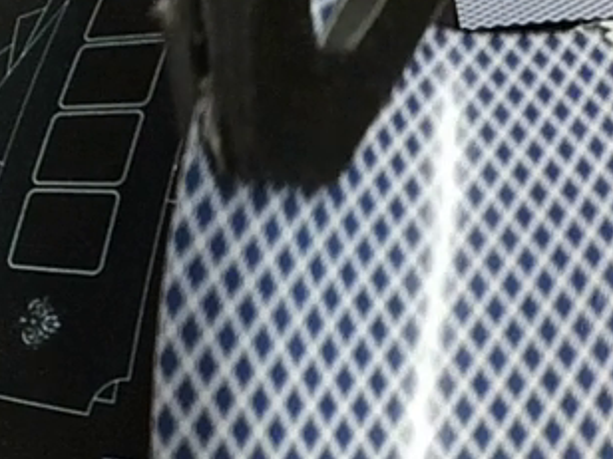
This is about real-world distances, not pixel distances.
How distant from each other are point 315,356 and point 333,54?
0.107 feet

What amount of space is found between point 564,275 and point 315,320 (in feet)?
0.094

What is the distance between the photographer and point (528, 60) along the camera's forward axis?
0.272 ft

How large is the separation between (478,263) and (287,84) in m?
0.029

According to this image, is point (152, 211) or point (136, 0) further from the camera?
point (136, 0)

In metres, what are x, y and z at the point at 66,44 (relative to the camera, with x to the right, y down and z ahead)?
(-0.112, -0.084, 0.289)

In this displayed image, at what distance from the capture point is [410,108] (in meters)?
0.081

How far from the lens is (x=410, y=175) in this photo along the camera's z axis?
7.7 cm

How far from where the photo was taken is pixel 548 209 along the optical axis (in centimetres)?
7.5

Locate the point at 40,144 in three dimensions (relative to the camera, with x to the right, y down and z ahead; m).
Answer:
(-0.113, -0.036, 0.268)

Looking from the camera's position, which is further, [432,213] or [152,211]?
[152,211]

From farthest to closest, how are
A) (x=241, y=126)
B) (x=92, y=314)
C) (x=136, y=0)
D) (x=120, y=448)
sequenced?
(x=136, y=0), (x=92, y=314), (x=120, y=448), (x=241, y=126)

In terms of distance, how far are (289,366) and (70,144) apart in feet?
0.733

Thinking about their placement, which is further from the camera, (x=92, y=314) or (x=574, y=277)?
(x=92, y=314)

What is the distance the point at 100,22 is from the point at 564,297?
27.1 cm

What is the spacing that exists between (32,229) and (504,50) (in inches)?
8.53

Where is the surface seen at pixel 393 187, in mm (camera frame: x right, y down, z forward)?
(10, -5, 77)

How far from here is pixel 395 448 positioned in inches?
2.58

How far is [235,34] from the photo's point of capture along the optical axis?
0.212 feet

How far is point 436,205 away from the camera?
0.076m

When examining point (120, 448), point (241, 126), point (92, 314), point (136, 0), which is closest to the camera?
point (241, 126)

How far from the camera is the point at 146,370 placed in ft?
0.714

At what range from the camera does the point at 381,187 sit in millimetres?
77
